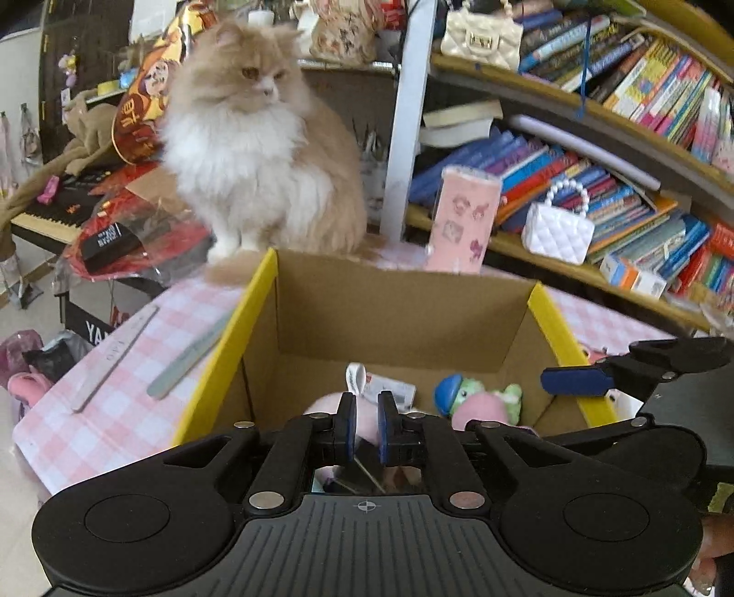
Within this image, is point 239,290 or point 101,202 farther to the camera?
point 101,202

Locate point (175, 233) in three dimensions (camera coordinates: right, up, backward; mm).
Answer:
(-295, 127, -451)

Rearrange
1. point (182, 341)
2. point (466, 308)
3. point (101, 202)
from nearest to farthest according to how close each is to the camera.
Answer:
point (466, 308) → point (182, 341) → point (101, 202)

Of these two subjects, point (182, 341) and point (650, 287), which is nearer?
point (182, 341)

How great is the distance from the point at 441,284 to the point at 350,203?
0.707ft

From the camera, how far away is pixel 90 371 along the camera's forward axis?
27.0cm

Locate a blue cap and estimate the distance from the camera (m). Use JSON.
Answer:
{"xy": [448, 394], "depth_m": 0.276}

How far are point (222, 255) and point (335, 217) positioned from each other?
6.73 inches

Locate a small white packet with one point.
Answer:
[385, 385]

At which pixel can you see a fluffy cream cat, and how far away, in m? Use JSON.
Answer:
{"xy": [257, 152], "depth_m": 0.346}

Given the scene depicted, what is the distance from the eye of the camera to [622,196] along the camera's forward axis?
47.4 cm

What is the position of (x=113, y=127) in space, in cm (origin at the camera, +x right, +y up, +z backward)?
(-60.4, 44.8, -54.7)

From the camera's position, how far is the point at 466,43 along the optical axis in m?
0.377

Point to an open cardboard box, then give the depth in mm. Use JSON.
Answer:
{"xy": [399, 312], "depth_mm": 302}

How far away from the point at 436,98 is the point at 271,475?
2.136 feet

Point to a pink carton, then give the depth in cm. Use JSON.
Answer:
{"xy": [464, 220], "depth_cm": 42.6}

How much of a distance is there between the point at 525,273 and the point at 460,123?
0.290m

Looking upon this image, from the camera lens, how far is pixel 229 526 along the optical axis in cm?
5.0

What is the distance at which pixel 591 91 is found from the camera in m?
0.404

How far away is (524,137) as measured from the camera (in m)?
0.505

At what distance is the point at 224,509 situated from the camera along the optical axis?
0.177 ft

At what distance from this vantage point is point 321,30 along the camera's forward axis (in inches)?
15.19
